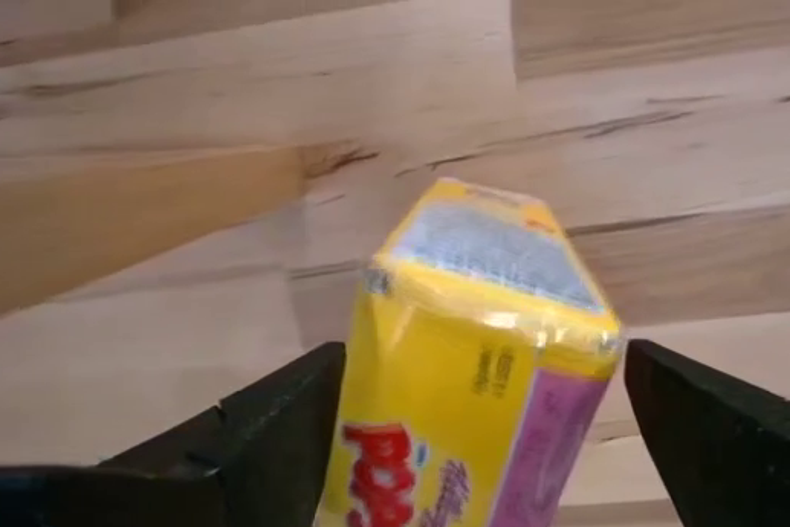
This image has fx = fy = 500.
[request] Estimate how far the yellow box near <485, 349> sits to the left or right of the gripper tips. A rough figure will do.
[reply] 5 millimetres to the left
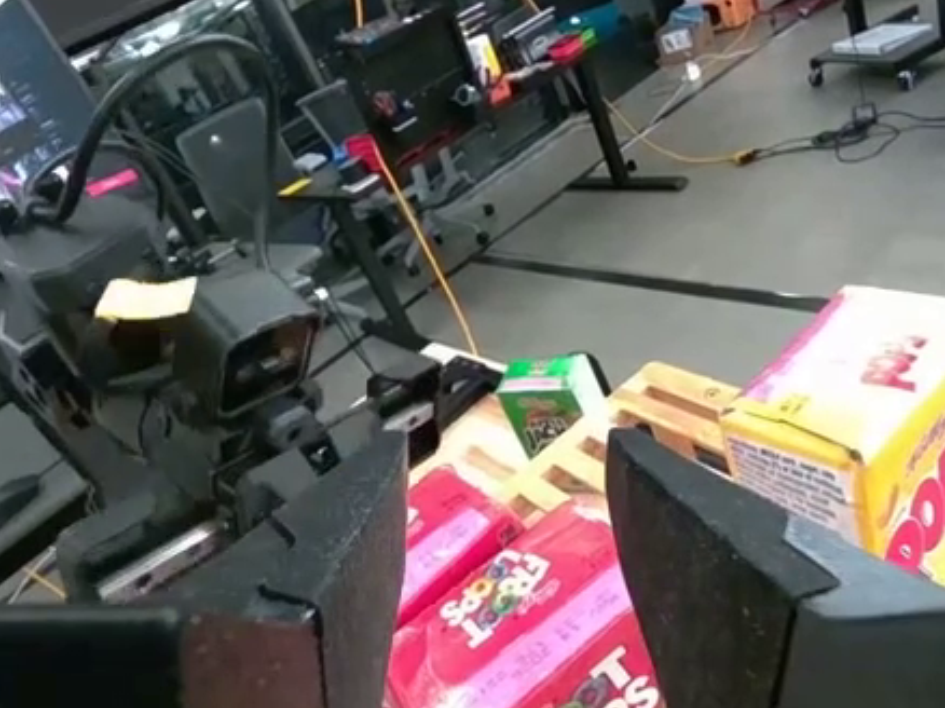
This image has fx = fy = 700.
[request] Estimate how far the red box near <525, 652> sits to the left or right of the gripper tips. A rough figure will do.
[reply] 7 millimetres to the right
